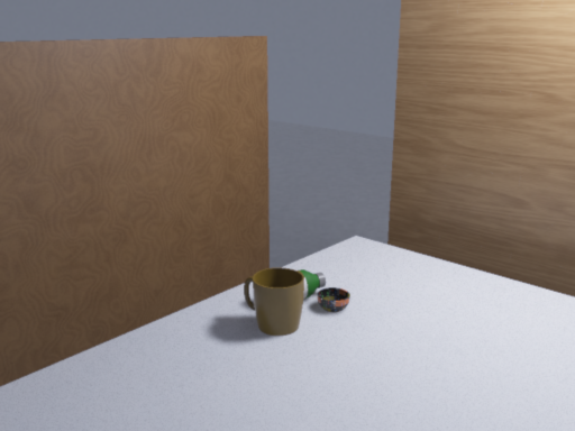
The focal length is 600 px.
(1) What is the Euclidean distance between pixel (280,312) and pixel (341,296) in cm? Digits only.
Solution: 18
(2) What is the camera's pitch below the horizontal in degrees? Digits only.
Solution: 18
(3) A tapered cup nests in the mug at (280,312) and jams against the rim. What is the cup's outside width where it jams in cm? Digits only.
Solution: 8
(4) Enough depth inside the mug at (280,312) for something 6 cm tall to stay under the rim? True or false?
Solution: True.
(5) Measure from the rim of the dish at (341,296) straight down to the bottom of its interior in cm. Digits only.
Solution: 2
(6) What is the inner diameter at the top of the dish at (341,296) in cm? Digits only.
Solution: 6
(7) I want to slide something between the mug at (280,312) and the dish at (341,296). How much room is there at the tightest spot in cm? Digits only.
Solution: 5
